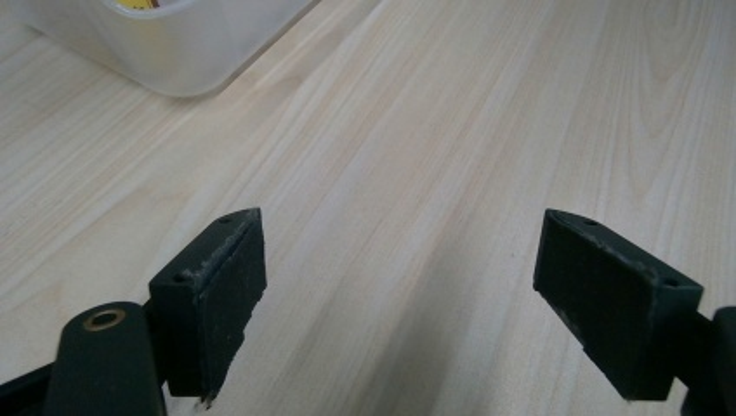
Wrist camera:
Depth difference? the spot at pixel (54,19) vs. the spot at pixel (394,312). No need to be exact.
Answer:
about 4 centimeters
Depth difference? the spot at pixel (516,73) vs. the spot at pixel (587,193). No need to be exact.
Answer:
about 3 centimeters
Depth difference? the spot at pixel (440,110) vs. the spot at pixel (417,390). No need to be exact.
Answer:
about 6 centimeters
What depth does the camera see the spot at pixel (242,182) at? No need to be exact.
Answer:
about 16 centimeters
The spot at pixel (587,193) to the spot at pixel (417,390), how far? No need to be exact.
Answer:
about 11 centimeters
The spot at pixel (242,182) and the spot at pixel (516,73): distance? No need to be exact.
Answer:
about 15 centimeters
